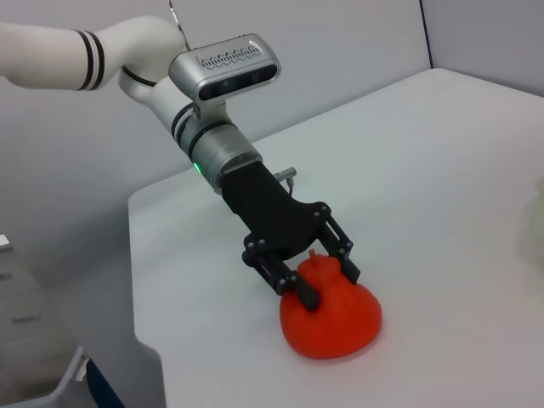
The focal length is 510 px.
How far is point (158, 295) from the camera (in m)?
0.59
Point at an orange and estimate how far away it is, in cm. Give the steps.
Location: (337, 318)
Endpoints: (292, 347), (353, 284)
Apparent size = √((353 - 292)² + (347 - 284)²) = 88 px
Actual size ≈ 7.4 cm
Distance from the camera = focal length · actual size / apparent size = 510 · 7.4 / 88 = 42.9 cm
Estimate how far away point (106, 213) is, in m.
0.88
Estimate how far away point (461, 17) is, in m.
0.82
